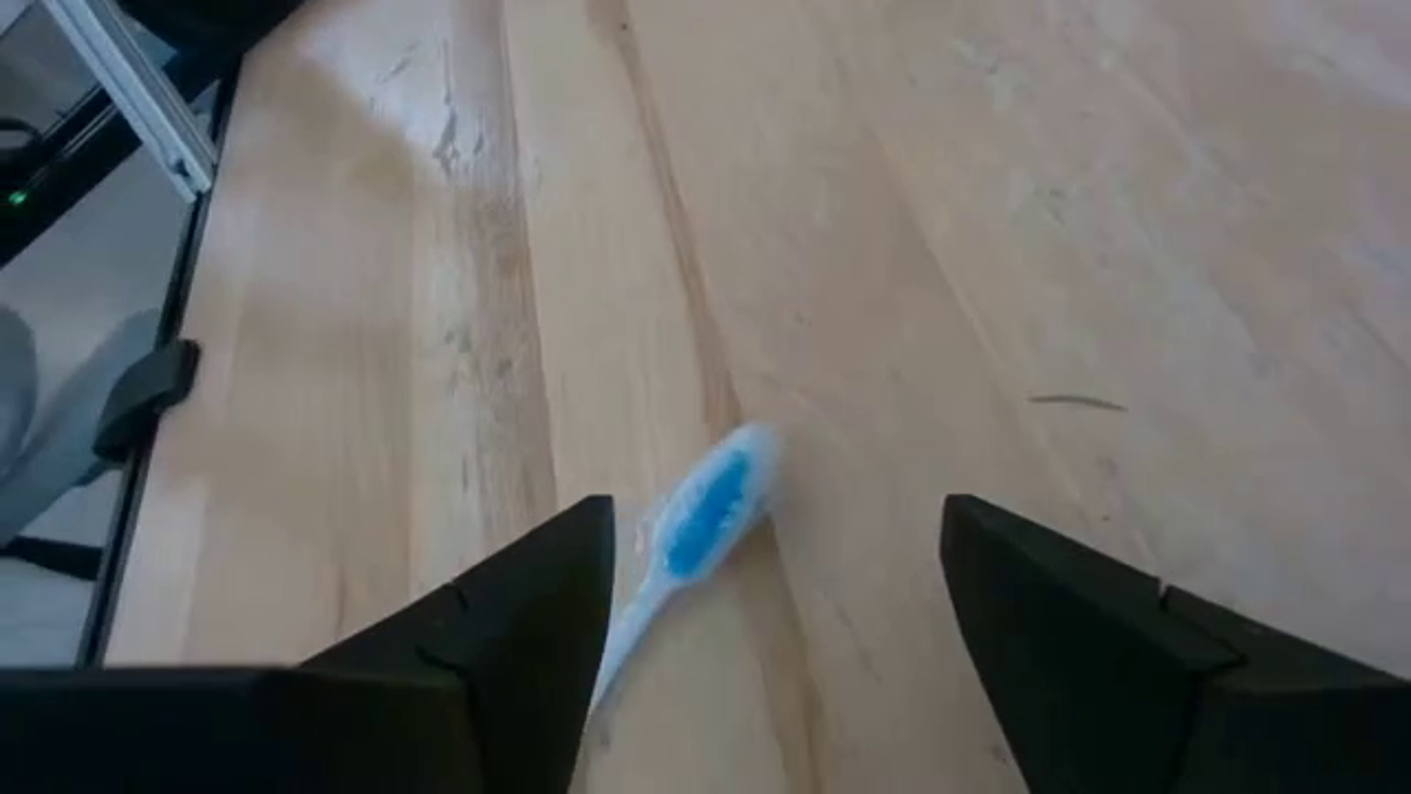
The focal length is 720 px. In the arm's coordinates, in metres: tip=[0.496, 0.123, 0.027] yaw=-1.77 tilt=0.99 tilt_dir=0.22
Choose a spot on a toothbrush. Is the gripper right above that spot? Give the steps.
Toothbrush: at (713, 508)
Going straight down, the gripper lands at: (827, 554)
Error right in the image ≈ -0.018 m
Error up in the image ≈ 0.009 m
Image right, in the arm's axes = (cos(yaw), sin(yaw)) = (cos(-1.77), sin(-1.77)) = (-0.198, -0.980)
Image up, in the arm's axes = (-sin(yaw), cos(yaw)) = (0.980, -0.198)
Move = error right × image right + error up × image up = -0.018 × (-0.198, -0.980) + 0.009 × (0.980, -0.198) = (0.012, 0.016) m
Target = tip + move = (0.496, 0.123) + (0.012, 0.016) = (0.508, 0.139) m
Distance to move = √(0.012² + 0.016²) = 0.02000 m
Lined up (within 0.02 m)? 0.02000 ≥ 0.02, so no
